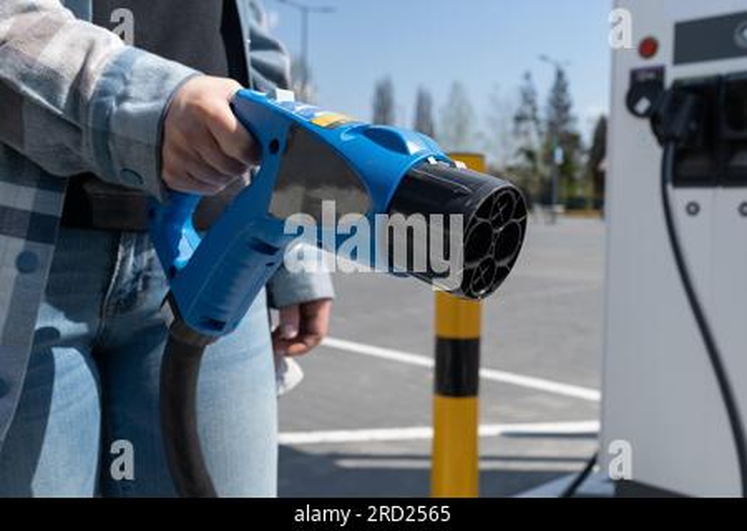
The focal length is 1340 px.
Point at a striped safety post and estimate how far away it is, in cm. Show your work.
Pixel: (457, 385)
Edges: (454, 495), (463, 153)
Apparent size = √((463 − 454)² + (495 − 153)²) = 342 px
Actual size ≈ 75.0 cm
Depth = focal length × actual size ÷ apparent size = 1340 × 75.0 ÷ 342 = 293.9 cm
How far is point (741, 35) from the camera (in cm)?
276.6
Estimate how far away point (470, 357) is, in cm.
294.2
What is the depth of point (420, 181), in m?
1.675
